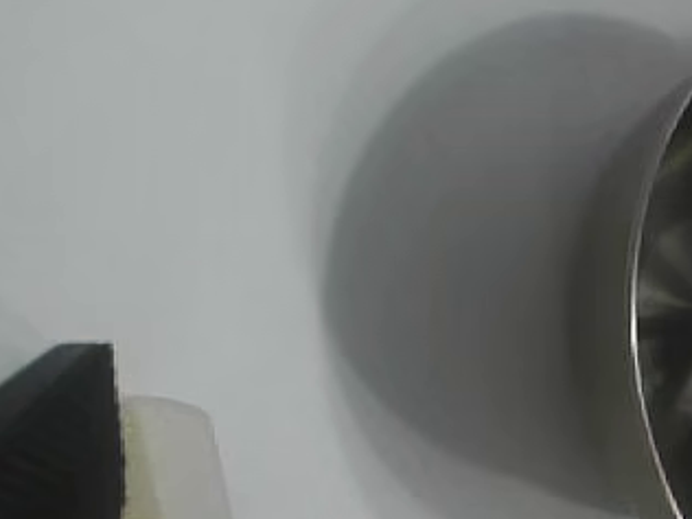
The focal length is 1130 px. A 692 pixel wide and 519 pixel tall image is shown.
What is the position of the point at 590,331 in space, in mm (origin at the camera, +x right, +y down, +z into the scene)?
(82, 25, 380)

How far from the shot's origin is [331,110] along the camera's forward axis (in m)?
0.384

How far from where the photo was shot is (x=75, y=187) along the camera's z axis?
0.352m

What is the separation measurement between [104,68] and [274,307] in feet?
0.303

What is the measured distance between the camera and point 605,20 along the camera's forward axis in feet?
1.402

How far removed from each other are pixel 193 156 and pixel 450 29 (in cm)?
10.6

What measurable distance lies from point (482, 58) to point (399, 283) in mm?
89

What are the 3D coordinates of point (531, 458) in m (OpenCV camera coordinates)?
(0.065, 0.070, 0.402)

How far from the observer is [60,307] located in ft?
1.144

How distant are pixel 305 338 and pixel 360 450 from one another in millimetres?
41

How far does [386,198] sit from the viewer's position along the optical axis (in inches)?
15.31

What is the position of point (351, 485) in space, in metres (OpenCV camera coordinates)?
(0.002, 0.073, 0.378)

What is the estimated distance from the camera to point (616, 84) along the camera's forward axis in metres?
0.427

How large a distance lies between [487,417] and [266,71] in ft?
0.462

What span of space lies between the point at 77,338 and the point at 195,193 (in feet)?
0.184

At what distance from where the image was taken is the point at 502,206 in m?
0.405

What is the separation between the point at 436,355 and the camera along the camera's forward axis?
391 millimetres

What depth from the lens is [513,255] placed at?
0.405 m
